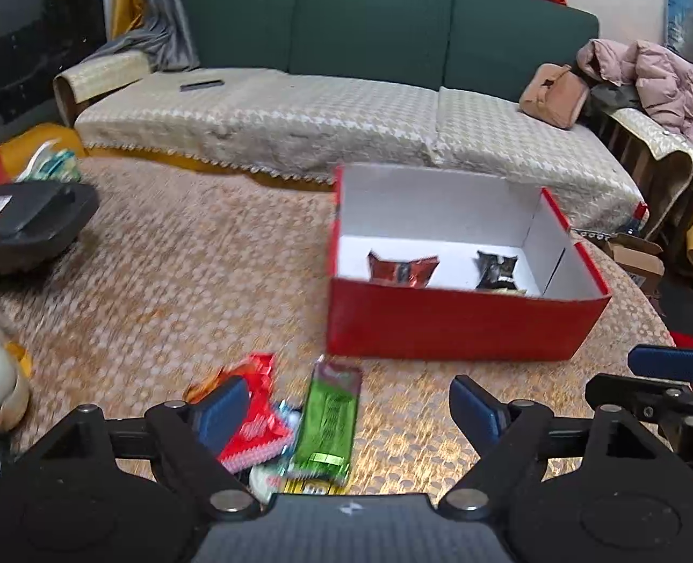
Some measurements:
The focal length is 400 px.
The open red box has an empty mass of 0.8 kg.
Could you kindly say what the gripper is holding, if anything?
It doesn't appear to be holding anything.
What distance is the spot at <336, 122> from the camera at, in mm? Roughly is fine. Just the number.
1037
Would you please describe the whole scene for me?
A table with a patterned, lace-like cover holds an open red box with a white interior and a few small wrapped packets inside. More colourful packets lie on the table near the black gripper. Behind the table is a sofa with a green back and pale patterned covers, with a pink bag and a puffy garment at its right end.
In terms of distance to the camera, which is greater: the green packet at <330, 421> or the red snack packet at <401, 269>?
red snack packet
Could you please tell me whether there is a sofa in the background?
Yes, there is.
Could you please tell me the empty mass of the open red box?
The open red box has an empty mass of 0.8 kg.
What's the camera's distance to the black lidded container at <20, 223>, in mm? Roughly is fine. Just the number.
378
